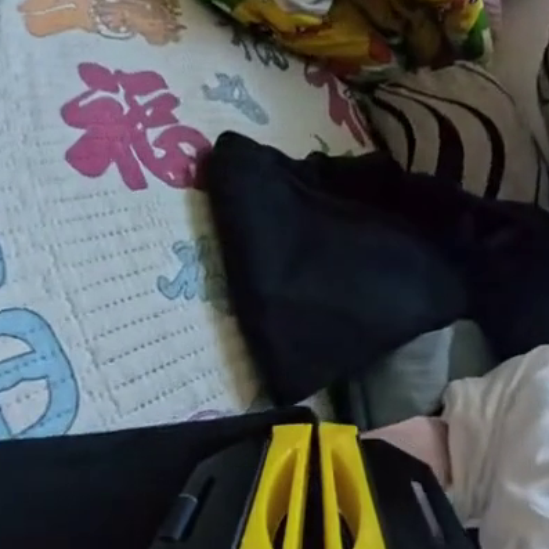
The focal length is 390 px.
If I drew a straight line from the point at [407, 533] to the point at [299, 375], how long would it be? Measure in cm. A rough figure will do.
16 centimeters

If I drew a straight line from the point at [29, 215] to the point at [130, 94], how long would it be? Measure in cm. A rough figure will do.
14 centimeters

If I drew a straight line from the point at [14, 414] to the point at [338, 329], how long would it be? Measure in cm. A rough figure will do.
19 centimeters

How far does the camera sit from the point at [29, 215]? Measure in cm. A rough figure will do.
19 centimeters

Which object lies further away from the lens, the point at [407, 533] or the point at [533, 282]?
the point at [533, 282]

